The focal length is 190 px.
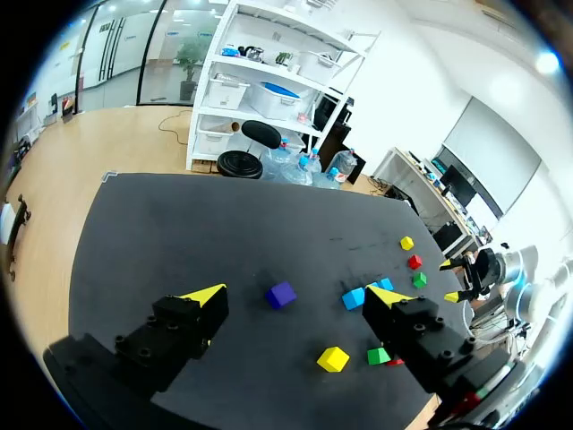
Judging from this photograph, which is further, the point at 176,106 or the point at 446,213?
the point at 446,213

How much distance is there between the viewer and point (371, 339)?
281 mm

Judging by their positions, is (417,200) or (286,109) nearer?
(286,109)

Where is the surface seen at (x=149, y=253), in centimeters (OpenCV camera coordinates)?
(-22.7, 5.5, 22.6)

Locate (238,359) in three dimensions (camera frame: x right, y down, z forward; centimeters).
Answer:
(-7.5, 18.6, 19.0)

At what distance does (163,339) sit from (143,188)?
375 mm

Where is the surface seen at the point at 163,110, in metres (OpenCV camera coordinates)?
(-1.989, -1.632, 1.968)

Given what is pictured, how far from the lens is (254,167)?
120.6 cm

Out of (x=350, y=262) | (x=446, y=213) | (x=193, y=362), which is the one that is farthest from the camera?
(x=446, y=213)

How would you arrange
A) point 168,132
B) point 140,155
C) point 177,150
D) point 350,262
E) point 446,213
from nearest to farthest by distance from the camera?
point 350,262 → point 140,155 → point 177,150 → point 168,132 → point 446,213

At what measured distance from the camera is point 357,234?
1.579ft

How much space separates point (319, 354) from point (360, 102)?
2543mm

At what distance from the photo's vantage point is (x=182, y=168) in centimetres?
142.0

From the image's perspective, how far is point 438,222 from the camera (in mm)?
2569

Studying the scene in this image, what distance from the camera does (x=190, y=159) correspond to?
136.2cm

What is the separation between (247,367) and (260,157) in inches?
54.22

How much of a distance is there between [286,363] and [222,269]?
0.174 m

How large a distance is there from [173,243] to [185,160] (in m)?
1.605

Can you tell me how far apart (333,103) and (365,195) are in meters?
1.427

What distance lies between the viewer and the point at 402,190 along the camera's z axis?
316.4 centimetres

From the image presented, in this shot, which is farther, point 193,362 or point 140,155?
point 140,155

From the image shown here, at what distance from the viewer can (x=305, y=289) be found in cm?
31.0

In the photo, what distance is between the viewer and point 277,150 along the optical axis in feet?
4.604
